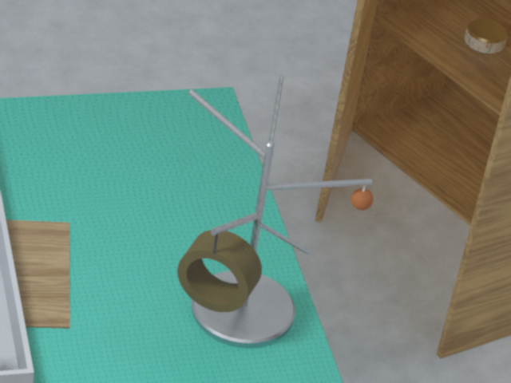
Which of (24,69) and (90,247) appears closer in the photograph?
(90,247)

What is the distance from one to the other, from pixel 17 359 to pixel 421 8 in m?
1.671

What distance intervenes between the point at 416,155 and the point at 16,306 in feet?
5.492

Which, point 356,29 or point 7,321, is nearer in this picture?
point 7,321

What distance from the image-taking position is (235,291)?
7.927 feet

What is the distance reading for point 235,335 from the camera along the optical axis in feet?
8.040

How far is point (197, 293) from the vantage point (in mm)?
2412

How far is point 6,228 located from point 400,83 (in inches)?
64.52

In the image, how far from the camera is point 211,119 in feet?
9.297

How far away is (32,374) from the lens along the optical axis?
89.38 inches

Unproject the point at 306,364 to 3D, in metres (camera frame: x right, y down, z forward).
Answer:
(0.069, 0.236, 2.445)

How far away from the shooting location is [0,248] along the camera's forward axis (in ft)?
8.209

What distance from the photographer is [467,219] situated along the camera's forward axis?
3.730 m

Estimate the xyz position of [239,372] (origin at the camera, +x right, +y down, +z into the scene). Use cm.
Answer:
(-2.2, 24.4, 241.8)

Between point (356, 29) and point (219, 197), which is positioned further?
point (356, 29)

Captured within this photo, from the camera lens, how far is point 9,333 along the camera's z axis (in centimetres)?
241.5

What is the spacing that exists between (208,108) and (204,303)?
10.86 inches
